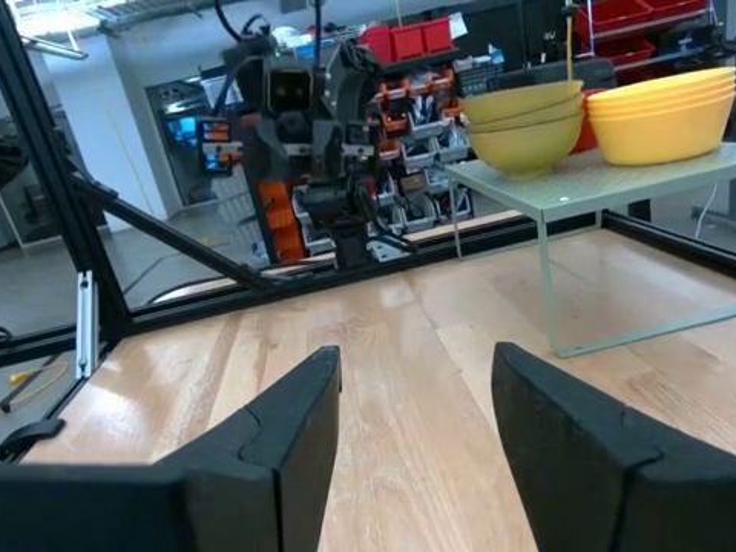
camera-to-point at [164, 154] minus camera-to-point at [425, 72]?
The point at [164, 154] is farther by 8.9 ft.
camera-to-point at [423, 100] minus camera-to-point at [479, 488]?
The point at [423, 100] is farther by 6.2 ft.
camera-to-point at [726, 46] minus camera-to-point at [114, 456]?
The point at [726, 46] is farther by 10.0 ft.
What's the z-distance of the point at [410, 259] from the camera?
About 2.4 ft from the camera.
